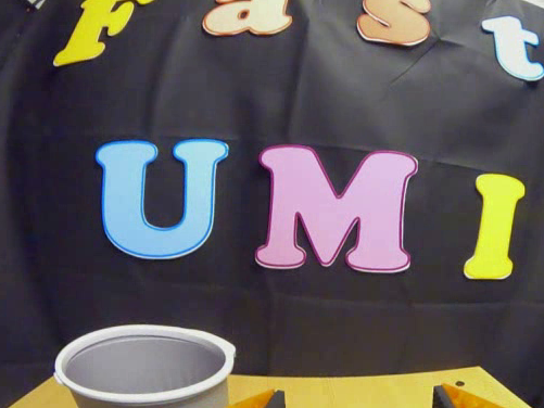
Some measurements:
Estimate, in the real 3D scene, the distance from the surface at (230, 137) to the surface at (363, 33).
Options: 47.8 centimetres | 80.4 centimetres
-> 47.8 centimetres
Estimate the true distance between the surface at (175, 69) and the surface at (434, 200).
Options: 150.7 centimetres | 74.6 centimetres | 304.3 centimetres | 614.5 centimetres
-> 74.6 centimetres
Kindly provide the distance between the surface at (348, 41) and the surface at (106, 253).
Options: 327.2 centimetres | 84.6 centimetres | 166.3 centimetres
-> 84.6 centimetres
